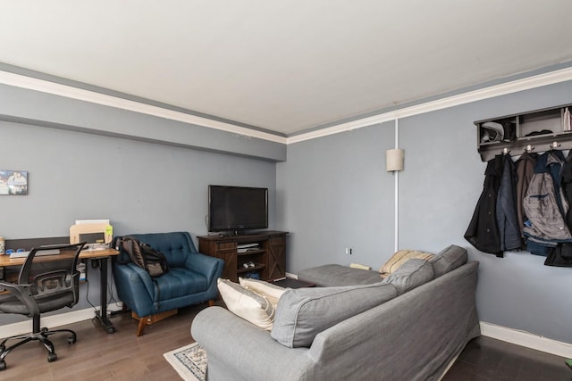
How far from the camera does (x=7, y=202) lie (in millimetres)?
2842

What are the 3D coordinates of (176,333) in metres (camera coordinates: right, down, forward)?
(-1.09, 1.43, 2.88)

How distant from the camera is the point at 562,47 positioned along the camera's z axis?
2340 mm

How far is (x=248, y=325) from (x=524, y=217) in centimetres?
265

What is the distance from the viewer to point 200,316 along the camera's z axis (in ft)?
5.38

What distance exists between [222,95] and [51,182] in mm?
2044

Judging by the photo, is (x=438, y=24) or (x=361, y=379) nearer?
(x=361, y=379)

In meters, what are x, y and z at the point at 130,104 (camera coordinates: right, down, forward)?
(-1.80, -0.99, 3.34)

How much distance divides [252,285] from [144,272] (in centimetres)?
160

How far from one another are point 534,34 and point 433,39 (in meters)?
0.72

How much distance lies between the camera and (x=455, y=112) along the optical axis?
3.18 metres

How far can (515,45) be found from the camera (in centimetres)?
231

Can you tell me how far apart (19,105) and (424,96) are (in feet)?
13.6

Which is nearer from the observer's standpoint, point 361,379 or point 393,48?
point 361,379

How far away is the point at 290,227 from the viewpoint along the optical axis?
16.4 ft

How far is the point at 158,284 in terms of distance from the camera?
9.61ft

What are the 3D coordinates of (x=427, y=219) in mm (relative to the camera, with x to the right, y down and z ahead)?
(1633, 340, 3336)

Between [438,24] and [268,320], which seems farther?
[438,24]

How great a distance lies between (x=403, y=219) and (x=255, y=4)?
9.19ft

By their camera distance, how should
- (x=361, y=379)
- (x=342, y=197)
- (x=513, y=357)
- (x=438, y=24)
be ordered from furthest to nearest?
1. (x=342, y=197)
2. (x=513, y=357)
3. (x=438, y=24)
4. (x=361, y=379)

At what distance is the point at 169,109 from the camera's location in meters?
3.66

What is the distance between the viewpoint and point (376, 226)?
3791 millimetres

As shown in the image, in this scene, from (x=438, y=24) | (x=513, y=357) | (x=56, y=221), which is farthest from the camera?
(x=56, y=221)
